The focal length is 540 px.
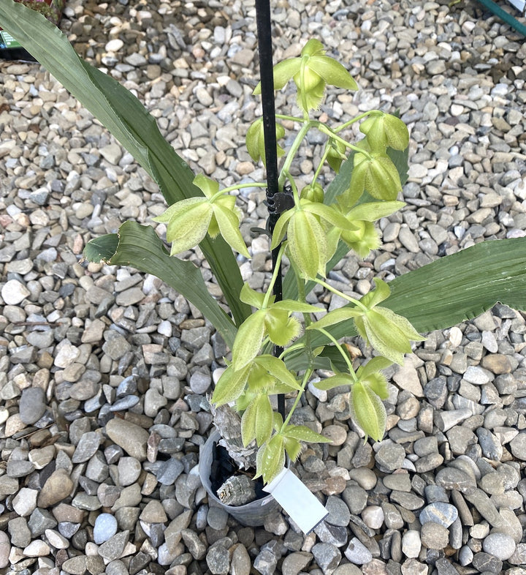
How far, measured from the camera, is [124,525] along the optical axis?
3.54ft

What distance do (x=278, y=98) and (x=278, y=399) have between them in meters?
1.32

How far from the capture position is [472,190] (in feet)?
5.32

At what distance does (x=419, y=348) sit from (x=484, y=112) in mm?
967

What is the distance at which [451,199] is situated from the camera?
1.61 m

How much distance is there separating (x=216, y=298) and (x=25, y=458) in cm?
59

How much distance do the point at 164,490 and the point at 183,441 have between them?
106 mm

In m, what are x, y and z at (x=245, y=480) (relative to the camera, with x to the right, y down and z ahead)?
(-0.03, 0.36, 1.00)

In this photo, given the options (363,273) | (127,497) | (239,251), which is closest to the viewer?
(239,251)

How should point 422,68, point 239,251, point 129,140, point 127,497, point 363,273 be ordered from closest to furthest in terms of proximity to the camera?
point 239,251 → point 129,140 → point 127,497 → point 363,273 → point 422,68

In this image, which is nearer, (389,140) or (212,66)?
(389,140)

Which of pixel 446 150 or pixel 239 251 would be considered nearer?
pixel 239 251

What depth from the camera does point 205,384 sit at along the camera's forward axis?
126cm

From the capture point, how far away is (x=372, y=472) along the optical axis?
3.77ft

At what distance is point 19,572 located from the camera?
102 cm

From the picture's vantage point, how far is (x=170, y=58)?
6.85ft

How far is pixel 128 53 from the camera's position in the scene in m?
2.08

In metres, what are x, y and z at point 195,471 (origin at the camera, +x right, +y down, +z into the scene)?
(-0.14, 0.39, 1.14)

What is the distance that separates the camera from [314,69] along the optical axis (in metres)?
0.55

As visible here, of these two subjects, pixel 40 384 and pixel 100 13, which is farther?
pixel 100 13

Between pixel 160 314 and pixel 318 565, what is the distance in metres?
0.71

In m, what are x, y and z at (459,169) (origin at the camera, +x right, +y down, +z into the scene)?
(0.62, -0.37, 1.68)

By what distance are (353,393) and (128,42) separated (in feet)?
6.41
